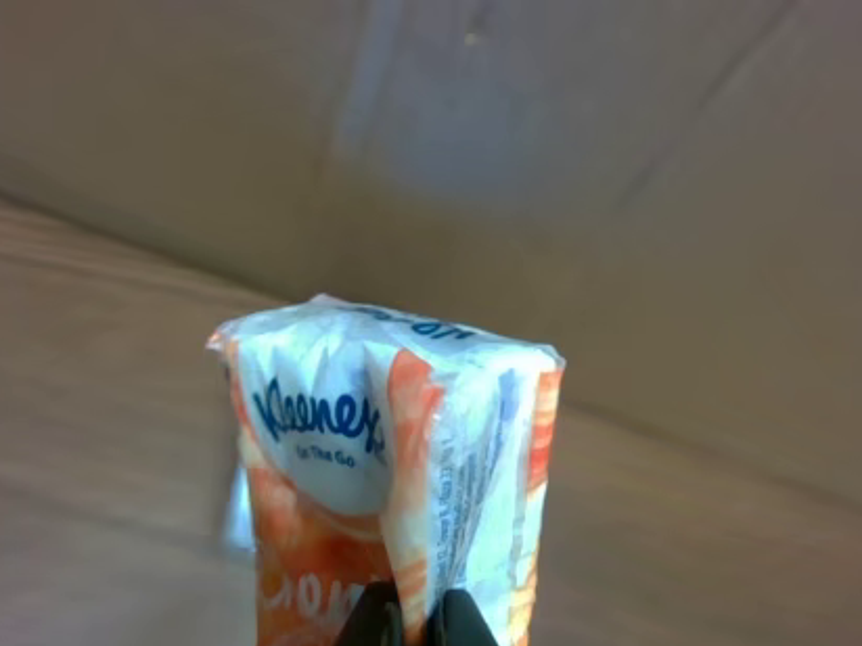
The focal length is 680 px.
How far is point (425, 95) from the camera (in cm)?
29.6
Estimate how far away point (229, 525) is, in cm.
36.7
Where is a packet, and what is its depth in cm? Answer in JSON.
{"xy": [396, 404], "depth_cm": 8.7}
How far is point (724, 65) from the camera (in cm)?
25.6
